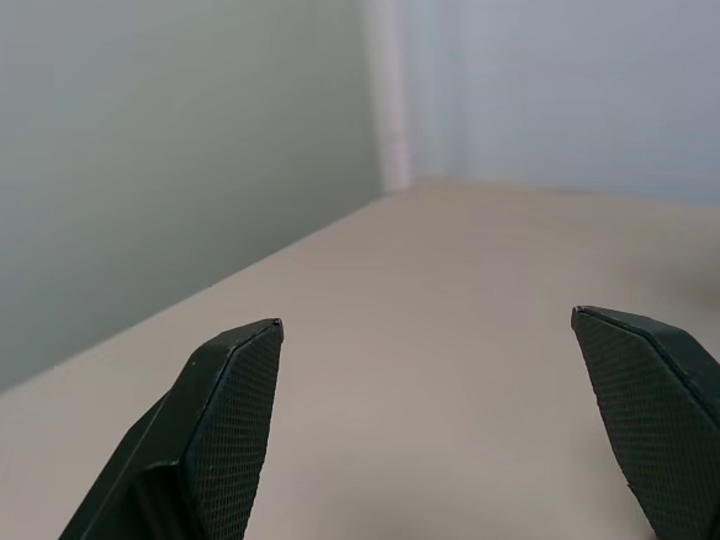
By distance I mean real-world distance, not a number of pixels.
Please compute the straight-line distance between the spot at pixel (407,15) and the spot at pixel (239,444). 880 mm
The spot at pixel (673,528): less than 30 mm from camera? No
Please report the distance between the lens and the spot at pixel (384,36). 835 mm
